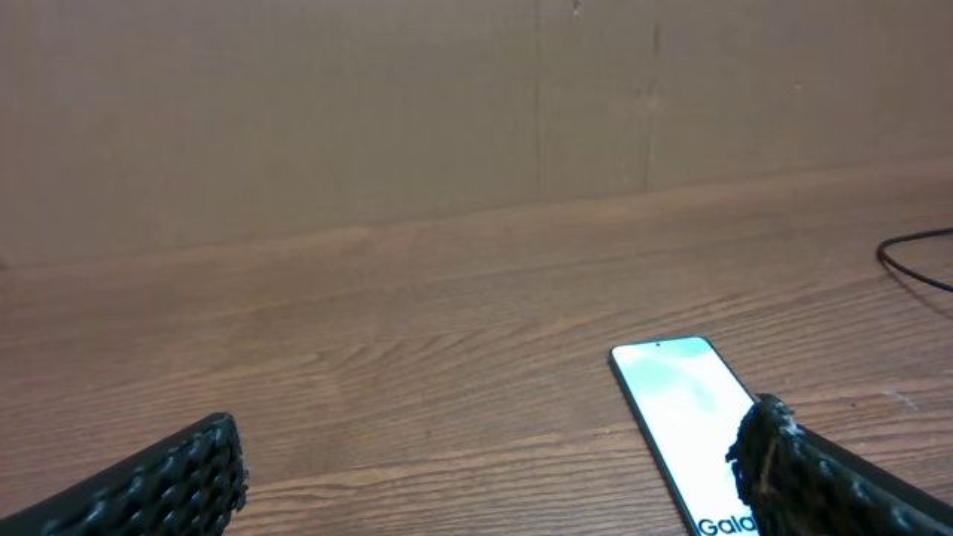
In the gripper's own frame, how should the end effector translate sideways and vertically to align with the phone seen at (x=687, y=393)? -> It's 14 cm right and 14 cm down.
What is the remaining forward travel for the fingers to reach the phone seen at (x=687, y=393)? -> About 18 cm.
